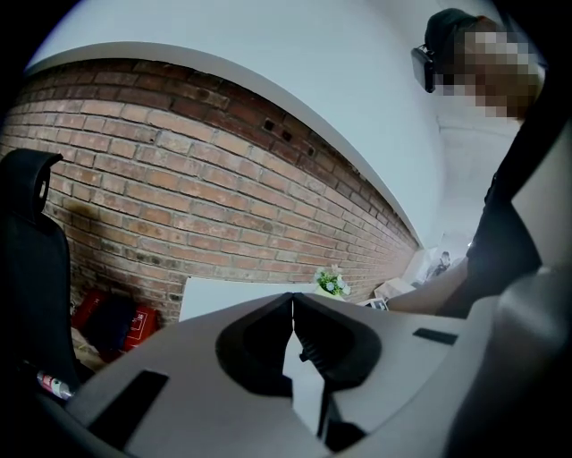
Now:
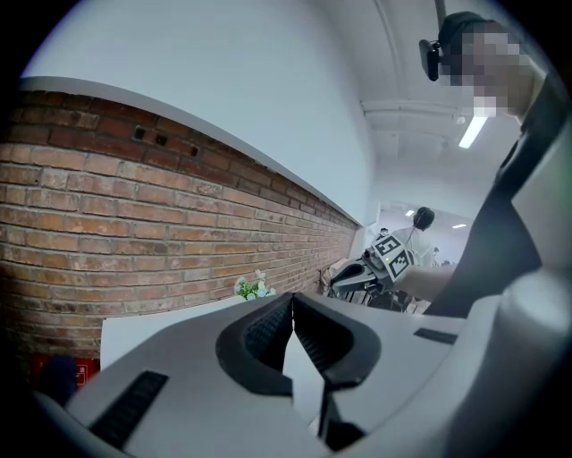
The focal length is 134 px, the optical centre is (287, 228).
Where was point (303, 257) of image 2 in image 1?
[366, 264]
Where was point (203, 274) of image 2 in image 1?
[291, 257]
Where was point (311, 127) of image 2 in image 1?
[401, 143]
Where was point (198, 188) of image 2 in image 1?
[309, 183]
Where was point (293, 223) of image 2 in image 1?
[368, 229]
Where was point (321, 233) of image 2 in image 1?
[386, 245]
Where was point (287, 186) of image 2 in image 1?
[371, 194]
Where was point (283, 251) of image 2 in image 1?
[353, 254]
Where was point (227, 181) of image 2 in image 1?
[330, 181]
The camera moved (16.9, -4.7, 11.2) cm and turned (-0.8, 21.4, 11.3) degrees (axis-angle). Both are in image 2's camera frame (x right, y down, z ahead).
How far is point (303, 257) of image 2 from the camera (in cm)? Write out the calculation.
In image 1: (366, 264)
Lens distortion: too large to triangulate
Depth ≈ 115.6 cm
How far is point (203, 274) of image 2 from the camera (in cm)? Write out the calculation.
In image 1: (291, 257)
Lens distortion: too large to triangulate
Depth ≈ 50.8 cm
